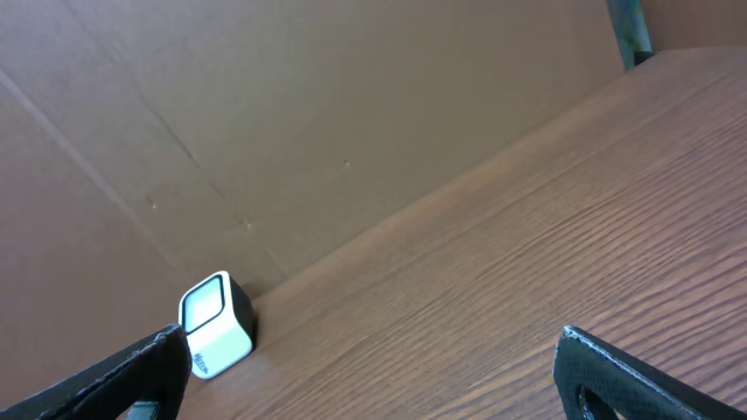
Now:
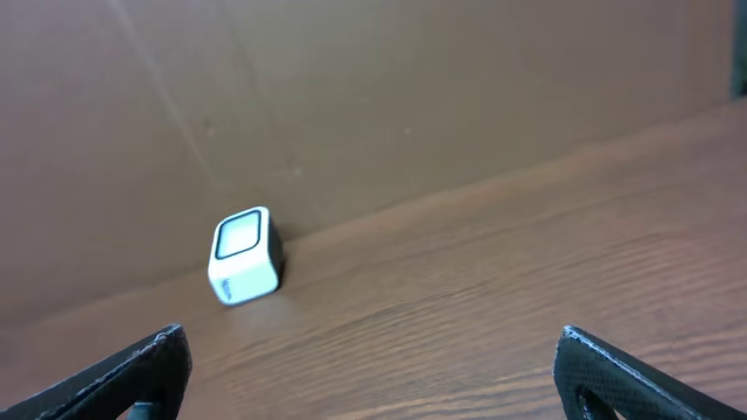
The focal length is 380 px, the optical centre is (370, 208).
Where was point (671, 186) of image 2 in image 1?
[592, 159]
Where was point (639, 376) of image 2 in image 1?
on the gripper
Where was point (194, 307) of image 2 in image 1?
hidden
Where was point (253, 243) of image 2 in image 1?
[219, 309]
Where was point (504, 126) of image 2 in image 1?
[436, 138]
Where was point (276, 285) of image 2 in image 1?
[250, 346]
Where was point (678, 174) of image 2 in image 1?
[596, 147]
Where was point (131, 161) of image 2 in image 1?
[77, 257]
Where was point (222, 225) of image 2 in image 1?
[185, 299]
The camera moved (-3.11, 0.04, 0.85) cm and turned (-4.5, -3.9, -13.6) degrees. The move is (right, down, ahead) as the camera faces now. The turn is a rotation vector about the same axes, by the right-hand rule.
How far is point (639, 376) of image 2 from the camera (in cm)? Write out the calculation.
Same point in image 1: it moves with the camera, so can't triangulate
Depth by eye ≈ 6.7 cm
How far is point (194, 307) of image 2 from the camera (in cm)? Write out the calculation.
Same point in image 1: hidden, so can't triangulate
Depth by eye ≈ 57.4 cm
